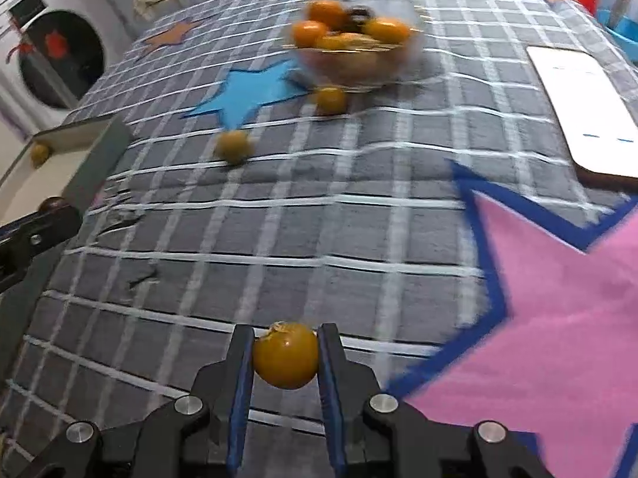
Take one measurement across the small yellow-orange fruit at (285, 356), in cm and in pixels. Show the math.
Physical size ≈ 2.1 cm
Endpoints: (284, 389), (287, 322)
Size in the image = √((287 - 284)² + (389 - 322)²) = 67 px
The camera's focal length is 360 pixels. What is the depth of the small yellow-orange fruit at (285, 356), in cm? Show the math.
Depth = focal length · physical size / size in the image = 360 · 2.1 / 67 = 11.3 cm
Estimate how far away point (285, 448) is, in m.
0.15
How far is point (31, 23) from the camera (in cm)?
102.9
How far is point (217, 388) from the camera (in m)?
0.08
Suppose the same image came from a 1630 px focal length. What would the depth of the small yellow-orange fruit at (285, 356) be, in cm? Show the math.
Depth = focal length · physical size / size in the image = 1630 · 2.1 / 67 = 51.1 cm
